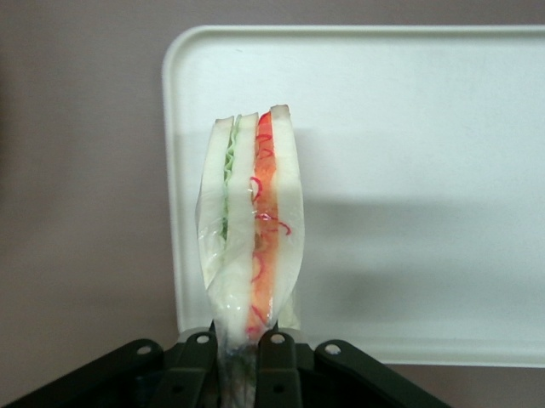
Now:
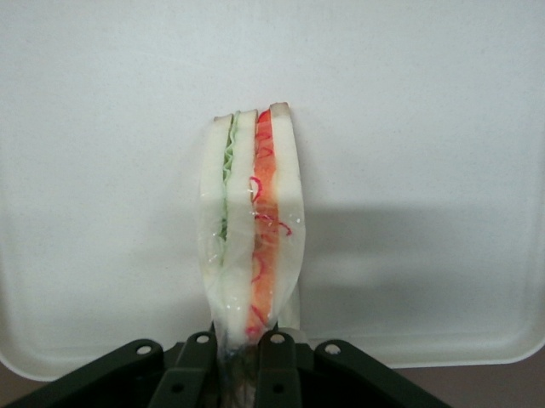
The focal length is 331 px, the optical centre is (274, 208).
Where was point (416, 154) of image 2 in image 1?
[530, 197]
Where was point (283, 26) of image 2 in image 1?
[434, 94]
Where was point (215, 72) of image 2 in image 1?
[376, 128]
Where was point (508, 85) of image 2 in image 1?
out of view
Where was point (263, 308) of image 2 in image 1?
moved
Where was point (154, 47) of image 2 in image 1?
[330, 106]
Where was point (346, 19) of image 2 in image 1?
[485, 90]
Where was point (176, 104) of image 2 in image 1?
[342, 151]
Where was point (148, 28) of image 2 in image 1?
[327, 92]
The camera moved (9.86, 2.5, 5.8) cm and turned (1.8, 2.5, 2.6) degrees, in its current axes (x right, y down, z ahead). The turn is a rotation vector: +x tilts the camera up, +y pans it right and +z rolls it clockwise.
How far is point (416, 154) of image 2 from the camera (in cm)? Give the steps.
Same point in image 1: (530, 197)
Lens distortion: small
Corrected for the turn = (530, 197) rotated by (-1.8, -2.5, -2.6) degrees = (507, 197)
Disparity in x = 507 - 416 = 91 px
Pixels from centre = 507 - 274 = 233 px
Depth = (focal length * move right - pixels from centre * move ahead) / disparity = (331 * 9.86 - 233 * 5.8) / 91 = (3263.66 - 1351.4) / 91 = 1912.26 / 91 = 21.0 cm
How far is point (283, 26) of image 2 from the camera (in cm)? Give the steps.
Same point in image 1: (434, 94)
Lens distortion: small
Corrected for the turn = (434, 94) rotated by (-1.8, -2.5, -2.6) degrees = (410, 101)
Disparity in x = 410 - 283 = 127 px
Pixels from centre = 410 - 274 = 136 px
Depth = (focal length * move right - pixels from centre * move ahead) / disparity = (331 * 9.86 - 136 * 5.8) / 127 = (3263.66 - 788.8) / 127 = 2474.86 / 127 = 19.5 cm
